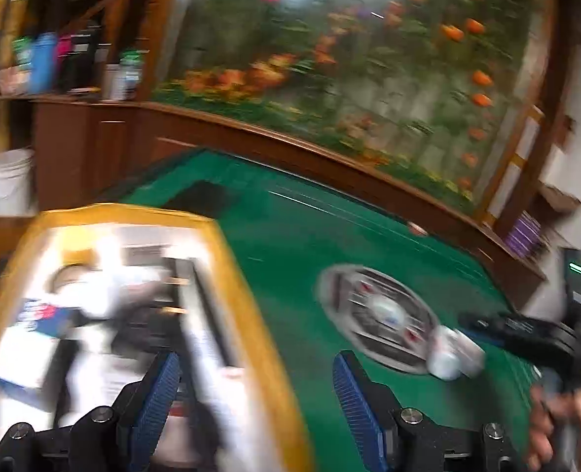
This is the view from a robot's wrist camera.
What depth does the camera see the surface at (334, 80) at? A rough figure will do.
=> around 49 inches
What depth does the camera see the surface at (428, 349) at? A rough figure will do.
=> around 13 inches
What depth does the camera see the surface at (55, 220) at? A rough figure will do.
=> around 9 inches
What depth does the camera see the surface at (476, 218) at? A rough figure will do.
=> around 55 inches
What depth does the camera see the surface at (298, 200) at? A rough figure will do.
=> around 23 inches
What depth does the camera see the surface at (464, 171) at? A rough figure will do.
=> around 54 inches
